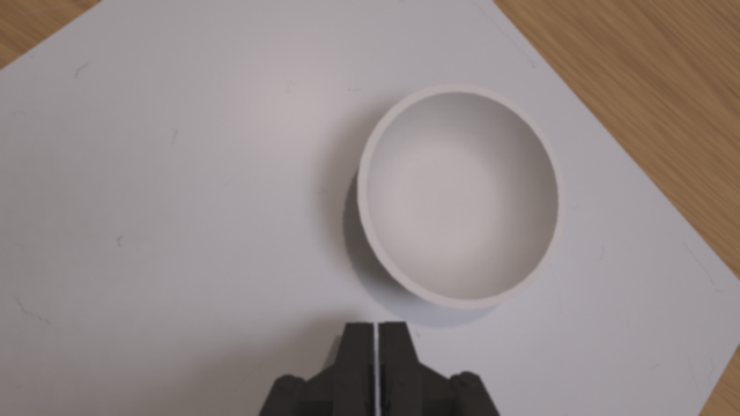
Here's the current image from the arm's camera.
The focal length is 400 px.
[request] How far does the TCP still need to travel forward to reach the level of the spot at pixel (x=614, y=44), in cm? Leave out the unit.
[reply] 9.2
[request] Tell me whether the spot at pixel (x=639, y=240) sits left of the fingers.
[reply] nope
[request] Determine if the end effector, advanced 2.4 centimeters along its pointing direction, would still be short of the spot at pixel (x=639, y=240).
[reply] yep
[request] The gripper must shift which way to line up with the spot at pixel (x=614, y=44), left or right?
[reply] right
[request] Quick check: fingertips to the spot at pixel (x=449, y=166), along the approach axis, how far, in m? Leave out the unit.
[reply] 0.041
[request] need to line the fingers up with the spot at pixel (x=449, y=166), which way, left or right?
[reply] right
